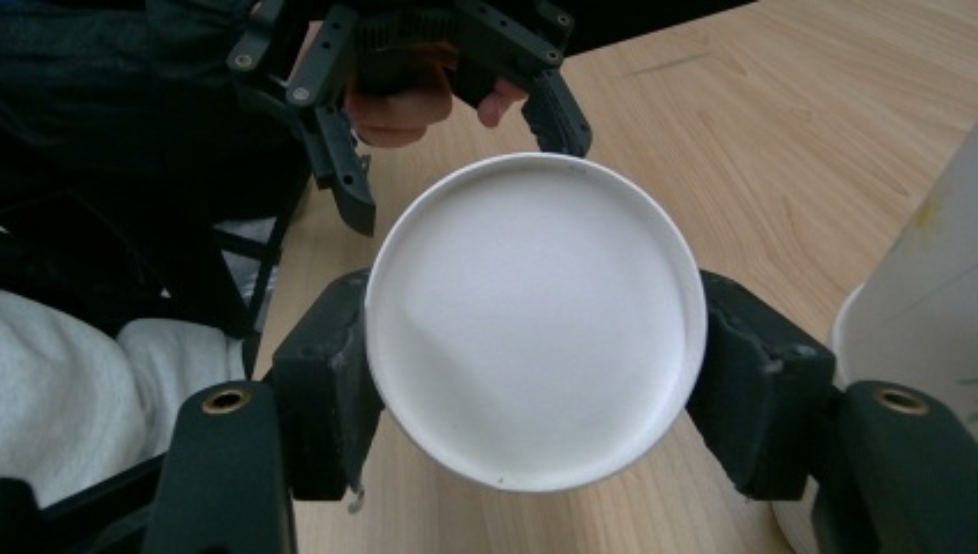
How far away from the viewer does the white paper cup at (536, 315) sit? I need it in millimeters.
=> Looks like 83 mm.
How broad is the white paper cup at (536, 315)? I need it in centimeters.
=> Roughly 5.4 cm.
